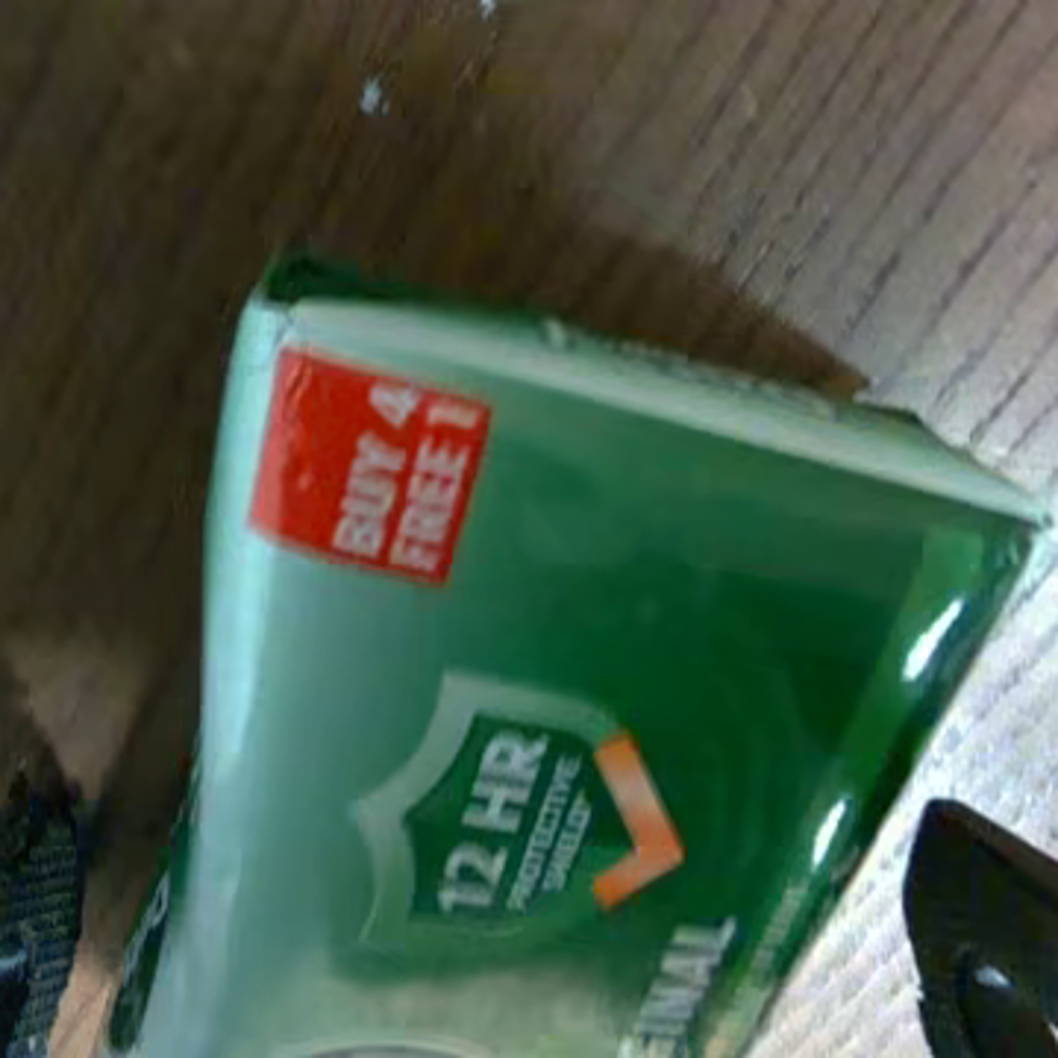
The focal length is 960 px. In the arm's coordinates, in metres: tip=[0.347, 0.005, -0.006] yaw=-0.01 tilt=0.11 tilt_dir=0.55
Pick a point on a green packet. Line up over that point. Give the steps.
Green packet: pixel (612, 577)
Going straight down, the gripper lands at: (489, 875)
Gap right in the picture ~ 0.008 m
Gap up in the picture ~ 0.040 m
Picture right, in the arm's axes = (cos(yaw), sin(yaw)) = (cos(-0.01), sin(-0.01)) = (1.000, -0.010)
Picture up, in the arm's axes = (-sin(yaw), cos(yaw)) = (0.010, 1.000)
Move = gap right * picture right + gap up * picture up = 0.008 * (1.000, -0.010) + 0.040 * (0.010, 1.000) = (0.008, 0.040) m
New position = tip + move = (0.347, 0.005) + (0.008, 0.040) = (0.355, 0.045) m
Length of the move = sqrt(0.008**2 + 0.040**2) = 0.041 m
Lined up to begin with (within 0.02 m)? 0.041 >= 0.02, so no
